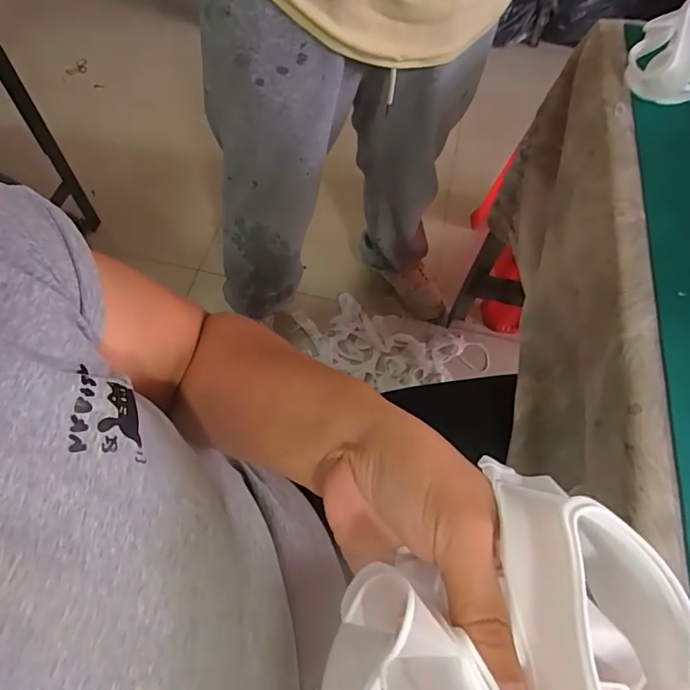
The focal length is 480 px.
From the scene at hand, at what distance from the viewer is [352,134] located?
102.4 centimetres

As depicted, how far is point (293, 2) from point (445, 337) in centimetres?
91.1

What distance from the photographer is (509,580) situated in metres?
0.198

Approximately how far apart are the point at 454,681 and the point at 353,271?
4.017 ft

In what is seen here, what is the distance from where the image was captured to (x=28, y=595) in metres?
0.163

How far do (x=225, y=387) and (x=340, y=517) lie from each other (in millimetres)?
126

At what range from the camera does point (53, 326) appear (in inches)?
7.78

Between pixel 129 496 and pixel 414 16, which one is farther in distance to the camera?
pixel 414 16

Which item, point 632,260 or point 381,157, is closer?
point 632,260

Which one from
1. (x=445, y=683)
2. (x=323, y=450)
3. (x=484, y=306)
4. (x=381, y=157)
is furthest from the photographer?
(x=484, y=306)

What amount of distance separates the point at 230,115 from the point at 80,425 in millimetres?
484

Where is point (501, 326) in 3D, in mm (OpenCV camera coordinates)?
(376, -56, 1247)

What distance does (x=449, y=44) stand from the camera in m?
0.515

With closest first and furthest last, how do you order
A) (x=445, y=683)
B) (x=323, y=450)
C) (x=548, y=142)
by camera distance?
(x=445, y=683) < (x=323, y=450) < (x=548, y=142)

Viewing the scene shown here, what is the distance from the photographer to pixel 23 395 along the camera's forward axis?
0.591 ft

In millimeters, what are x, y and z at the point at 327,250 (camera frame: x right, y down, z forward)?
(-53, -268, 1320)

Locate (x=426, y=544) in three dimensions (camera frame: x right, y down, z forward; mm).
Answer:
(28, 71, 194)

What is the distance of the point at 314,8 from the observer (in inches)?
16.80

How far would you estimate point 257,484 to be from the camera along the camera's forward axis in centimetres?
37.9

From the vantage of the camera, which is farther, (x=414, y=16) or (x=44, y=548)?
(x=414, y=16)

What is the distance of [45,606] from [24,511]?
0.032 m

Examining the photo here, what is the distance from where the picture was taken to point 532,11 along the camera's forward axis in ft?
6.041
